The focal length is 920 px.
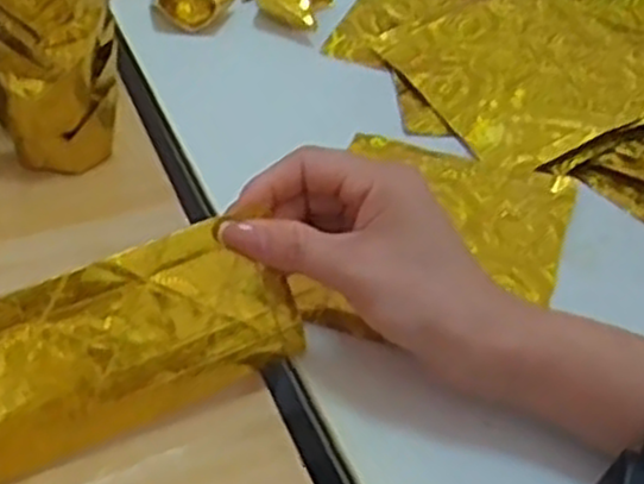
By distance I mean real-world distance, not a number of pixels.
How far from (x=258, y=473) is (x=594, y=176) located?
0.877 feet

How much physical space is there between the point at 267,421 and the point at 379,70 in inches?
10.55

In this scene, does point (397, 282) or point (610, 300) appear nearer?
point (397, 282)

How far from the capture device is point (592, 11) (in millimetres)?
604

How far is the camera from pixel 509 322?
0.344m

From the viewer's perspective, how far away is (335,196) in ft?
1.216

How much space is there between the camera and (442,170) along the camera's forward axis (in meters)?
0.495

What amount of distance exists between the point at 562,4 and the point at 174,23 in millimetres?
252

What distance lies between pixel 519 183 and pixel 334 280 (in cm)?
18.0

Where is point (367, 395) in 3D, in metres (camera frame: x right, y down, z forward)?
(0.020, 0.065, 0.389)

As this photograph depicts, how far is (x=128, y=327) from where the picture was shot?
1.146 feet

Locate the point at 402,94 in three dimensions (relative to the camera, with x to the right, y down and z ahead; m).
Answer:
(0.049, -0.089, 0.555)

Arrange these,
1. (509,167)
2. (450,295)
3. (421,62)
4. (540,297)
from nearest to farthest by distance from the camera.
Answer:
1. (450,295)
2. (540,297)
3. (509,167)
4. (421,62)

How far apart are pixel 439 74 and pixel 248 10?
14.0 cm

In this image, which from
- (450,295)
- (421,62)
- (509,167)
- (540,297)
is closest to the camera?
(450,295)

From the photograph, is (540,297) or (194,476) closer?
(194,476)

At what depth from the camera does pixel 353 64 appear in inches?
22.47

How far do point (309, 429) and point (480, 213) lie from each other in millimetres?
156

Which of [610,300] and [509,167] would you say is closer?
[610,300]

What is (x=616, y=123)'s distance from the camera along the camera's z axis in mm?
516

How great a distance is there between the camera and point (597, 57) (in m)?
0.558

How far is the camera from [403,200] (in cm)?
35.6

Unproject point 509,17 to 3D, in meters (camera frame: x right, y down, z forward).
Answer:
(0.120, -0.143, 0.588)
